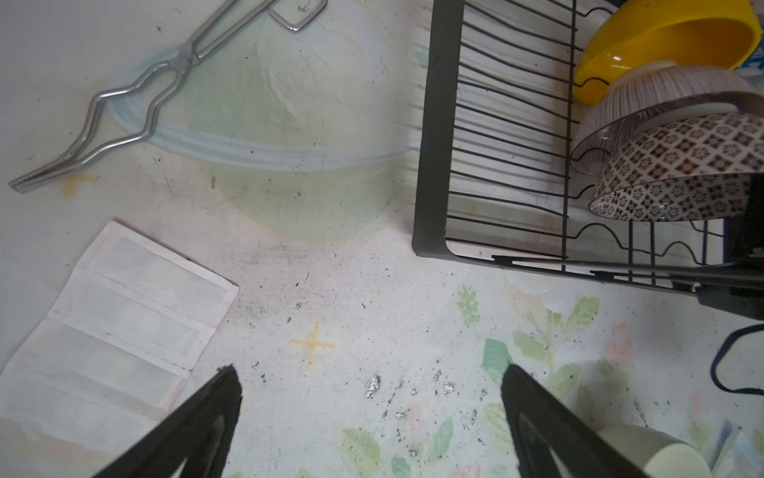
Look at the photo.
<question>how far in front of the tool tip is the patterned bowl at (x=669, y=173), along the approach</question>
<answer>120 millimetres from the fingertips.</answer>
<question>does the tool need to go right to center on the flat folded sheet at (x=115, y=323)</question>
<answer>no</answer>
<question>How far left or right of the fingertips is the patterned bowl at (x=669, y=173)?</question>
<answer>Something like 210 millimetres to the right.</answer>
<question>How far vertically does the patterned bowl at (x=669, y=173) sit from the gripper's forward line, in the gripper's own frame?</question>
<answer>37 millimetres up in the wrist view.</answer>
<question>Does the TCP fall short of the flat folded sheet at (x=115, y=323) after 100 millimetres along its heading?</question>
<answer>no</answer>
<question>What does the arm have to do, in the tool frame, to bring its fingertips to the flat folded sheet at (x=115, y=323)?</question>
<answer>You'd move 162 millimetres to the left, 38 millimetres down and 68 millimetres forward.</answer>
